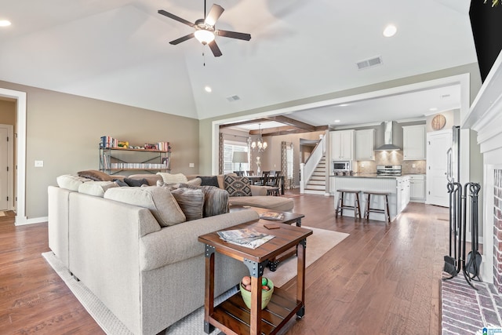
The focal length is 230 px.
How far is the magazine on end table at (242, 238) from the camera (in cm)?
151.3
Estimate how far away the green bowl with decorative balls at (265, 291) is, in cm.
151.8
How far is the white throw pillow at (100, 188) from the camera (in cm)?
208.0
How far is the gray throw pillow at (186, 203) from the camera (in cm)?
178.0
